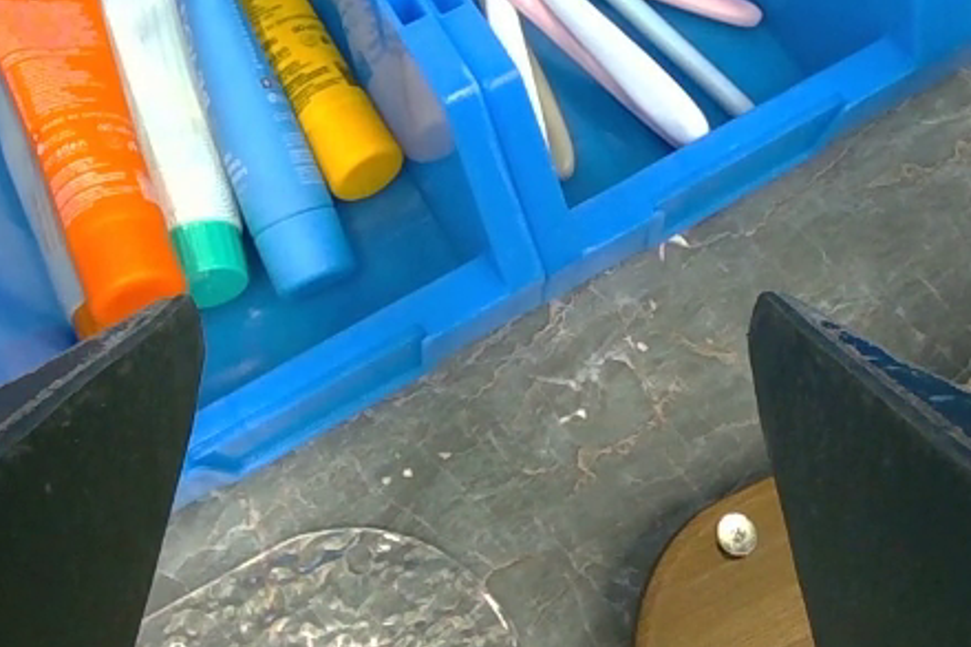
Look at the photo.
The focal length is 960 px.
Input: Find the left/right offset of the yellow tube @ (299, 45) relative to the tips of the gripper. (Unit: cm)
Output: Something like 6.4 centimeters to the left.
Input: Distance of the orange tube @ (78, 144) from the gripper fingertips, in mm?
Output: approx 199 millimeters
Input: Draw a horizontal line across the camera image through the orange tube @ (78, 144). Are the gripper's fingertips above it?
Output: No.
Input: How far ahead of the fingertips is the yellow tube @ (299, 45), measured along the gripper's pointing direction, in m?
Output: 0.179 meters.
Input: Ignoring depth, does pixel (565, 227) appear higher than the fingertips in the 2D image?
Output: Yes.
